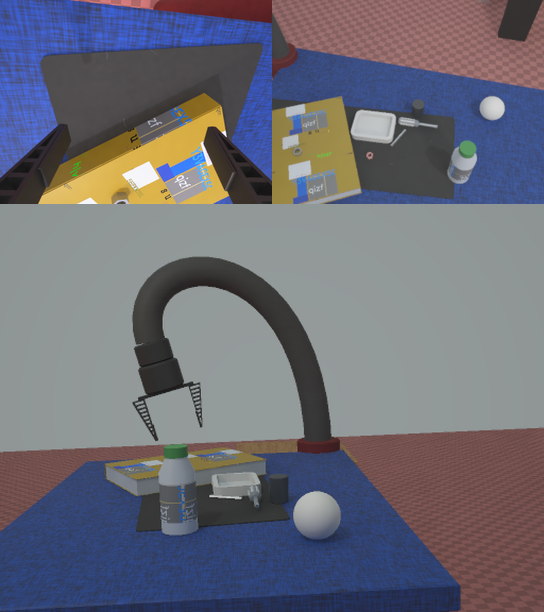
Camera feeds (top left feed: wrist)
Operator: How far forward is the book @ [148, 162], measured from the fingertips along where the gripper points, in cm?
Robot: About 3.3cm along the axis.
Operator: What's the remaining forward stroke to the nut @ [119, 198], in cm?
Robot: The nut @ [119, 198] is 1.8cm ahead.
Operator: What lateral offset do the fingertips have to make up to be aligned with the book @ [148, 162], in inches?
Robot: It's 0.4in right.
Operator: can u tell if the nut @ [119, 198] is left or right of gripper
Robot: From what I can see, left.
